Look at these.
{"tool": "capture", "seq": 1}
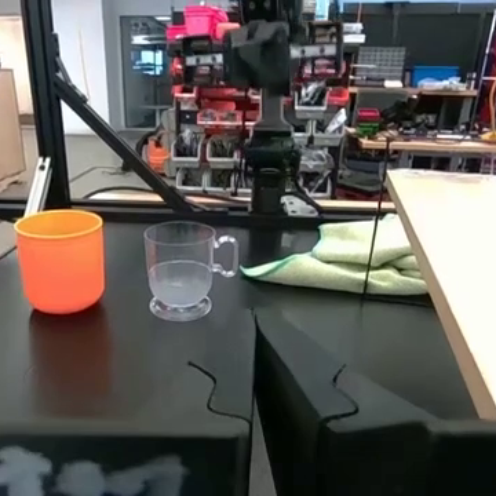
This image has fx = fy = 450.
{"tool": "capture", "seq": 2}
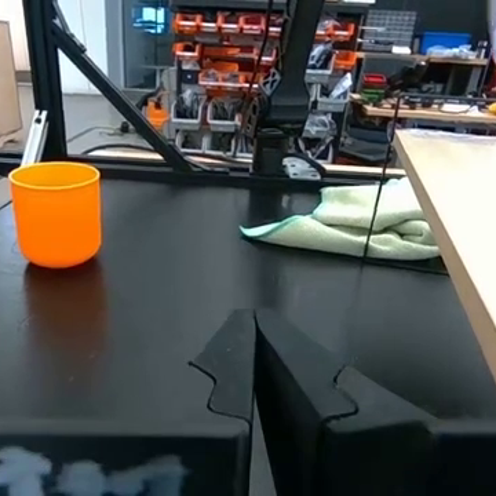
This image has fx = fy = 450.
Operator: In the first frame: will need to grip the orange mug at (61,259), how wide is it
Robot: About 8.2 centimeters
